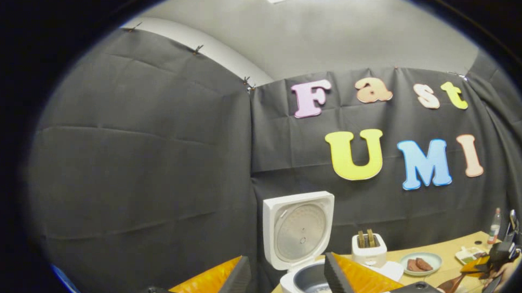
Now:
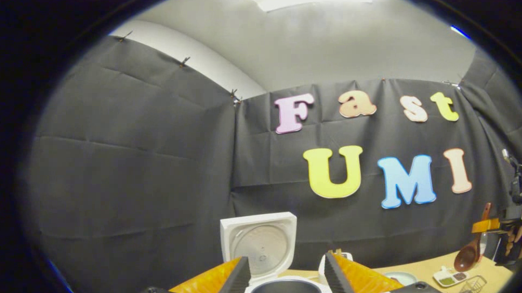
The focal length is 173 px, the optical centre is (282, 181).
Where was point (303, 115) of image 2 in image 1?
[321, 100]
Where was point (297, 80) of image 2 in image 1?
[310, 68]
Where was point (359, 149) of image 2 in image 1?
[379, 132]
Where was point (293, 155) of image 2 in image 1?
[314, 139]
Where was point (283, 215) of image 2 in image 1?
[322, 194]
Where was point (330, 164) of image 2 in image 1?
[352, 146]
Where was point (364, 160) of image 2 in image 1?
[384, 143]
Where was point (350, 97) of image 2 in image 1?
[366, 84]
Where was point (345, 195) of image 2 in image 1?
[368, 177]
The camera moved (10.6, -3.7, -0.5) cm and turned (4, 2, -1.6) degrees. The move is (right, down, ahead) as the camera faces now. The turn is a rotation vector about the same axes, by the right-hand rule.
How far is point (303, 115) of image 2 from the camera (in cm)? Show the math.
Match in image 1: (321, 100)
Lens distortion: too large to triangulate
Depth: about 113.3 cm
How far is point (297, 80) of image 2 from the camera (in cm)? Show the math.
Match in image 1: (310, 68)
Lens distortion: too large to triangulate
Depth: about 257.9 cm
